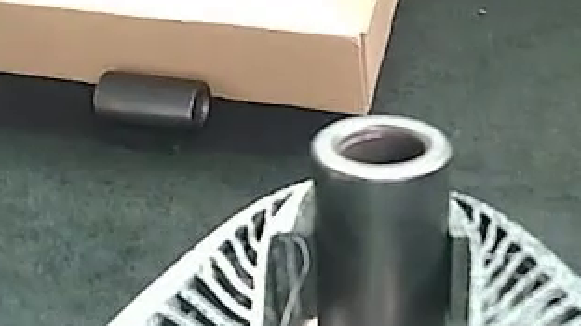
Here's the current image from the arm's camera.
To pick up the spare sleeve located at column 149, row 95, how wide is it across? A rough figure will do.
Roughly 2 cm.
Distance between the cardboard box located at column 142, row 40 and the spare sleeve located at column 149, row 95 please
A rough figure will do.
Roughly 2 cm.
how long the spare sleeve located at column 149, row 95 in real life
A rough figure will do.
Roughly 4 cm.
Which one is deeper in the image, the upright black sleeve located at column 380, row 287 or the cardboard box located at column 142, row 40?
The cardboard box.
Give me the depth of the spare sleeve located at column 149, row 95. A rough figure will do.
Roughly 29 cm.
